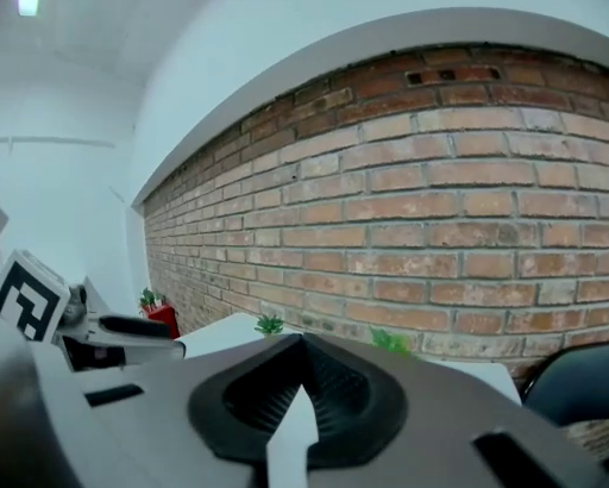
Looking at the point at (173, 307) and the point at (205, 125), the camera sits closer to the point at (205, 125).
The offset in depth of the point at (233, 194) relative to the point at (274, 264) is 0.082 m.
The depth of the point at (244, 306) is 0.624 m.
The range from the camera to the point at (288, 208) is 0.481 m.
Straight-line distance, the point at (288, 208) to the point at (244, 306): 0.398 m.
From the look of it, the point at (162, 118) is 0.716 m from the camera.
The 3D distance between the point at (274, 264) and the point at (205, 125) comes to 0.528 m.
